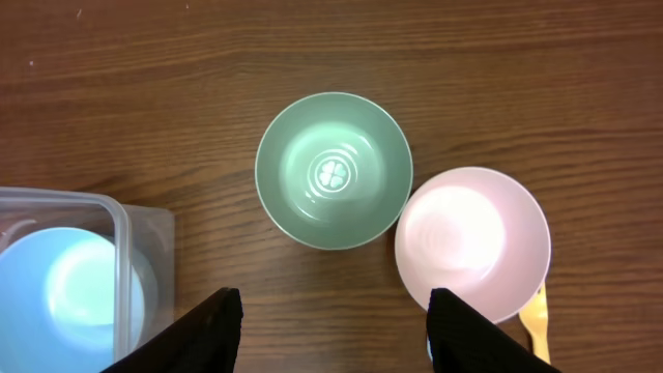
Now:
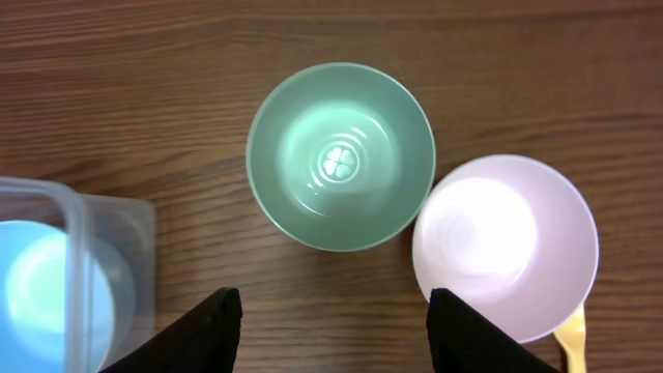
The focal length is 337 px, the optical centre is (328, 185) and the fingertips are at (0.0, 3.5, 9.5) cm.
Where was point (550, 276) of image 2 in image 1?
[514, 270]
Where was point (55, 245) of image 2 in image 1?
[91, 247]
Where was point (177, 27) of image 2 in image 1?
[192, 60]
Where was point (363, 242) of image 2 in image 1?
[353, 242]
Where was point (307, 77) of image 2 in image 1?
[304, 103]
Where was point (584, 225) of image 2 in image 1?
[540, 227]
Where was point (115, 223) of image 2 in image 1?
[143, 229]
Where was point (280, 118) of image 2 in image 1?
[282, 138]
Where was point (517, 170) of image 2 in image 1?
[485, 180]
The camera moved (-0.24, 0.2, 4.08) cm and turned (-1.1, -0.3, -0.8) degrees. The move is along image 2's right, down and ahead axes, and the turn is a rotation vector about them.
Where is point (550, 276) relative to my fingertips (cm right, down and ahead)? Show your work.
Same point in image 1: (514, 270)
Lens distortion: small
With the camera's turn undone = (514, 270) rotated by (1.1, 0.3, 0.8) degrees = (514, 266)
Disparity in x = 514 - 550 = -36 px
Pixels from centre = 514 - 328 = 186 px
Depth = (focal length · move right - pixels from centre · move ahead) / disparity = (337 · (-0.24) - 186 · 4.08) / (-36) = (-80.88 - 758.88) / (-36) = -839.76 / (-36) = 23.3 cm
Right of the camera ≈ 15.5 cm
Down from the camera ≈ 6.4 cm
Offset = (right, down, depth) - fingertips = (15.5, 6.4, 23.3) - (0.0, 3.5, 9.5) = (15.5, 2.9, 13.8) cm
Between the fingers? no
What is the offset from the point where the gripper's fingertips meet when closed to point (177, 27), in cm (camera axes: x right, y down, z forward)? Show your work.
Same point in image 1: (192, 60)
Lens distortion: small
With the camera's turn undone = (192, 60) rotated by (1.1, 0.3, 0.8) degrees = (195, 51)
Disparity in y = 51 - 27 = 24 px
Pixels from centre = 51 - 185 = -134 px
Depth = (focal length · move down - pixels from centre · move ahead) / disparity = (337 · 0.2 - (-134) · 4.08) / 24 = (67.4 - (-546.72)) / 24 = 614.12 / 24 = 25.6 cm
Right of the camera ≈ -11.6 cm
Down from the camera ≈ -12.1 cm
Offset = (right, down, depth) - fingertips = (-11.6, -12.1, 25.6) - (0.0, 3.5, 9.5) = (-11.6, -15.6, 16.1) cm
Between the fingers? no
